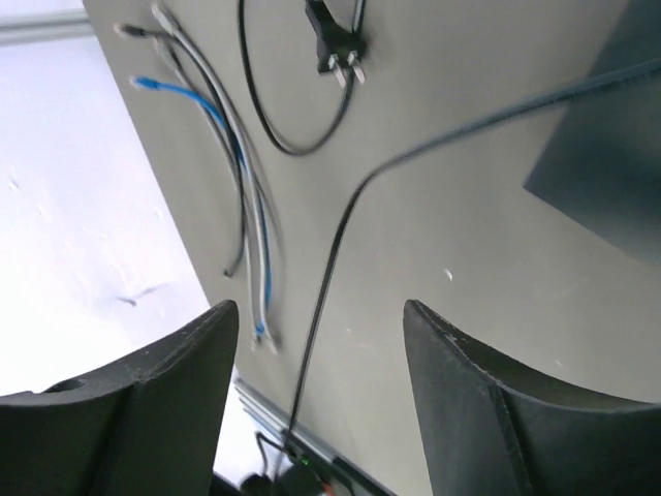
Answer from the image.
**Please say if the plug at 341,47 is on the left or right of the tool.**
Right

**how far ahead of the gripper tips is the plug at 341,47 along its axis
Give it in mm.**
About 150 millimetres

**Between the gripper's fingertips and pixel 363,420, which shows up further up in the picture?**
The gripper's fingertips

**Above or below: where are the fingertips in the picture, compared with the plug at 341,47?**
Below

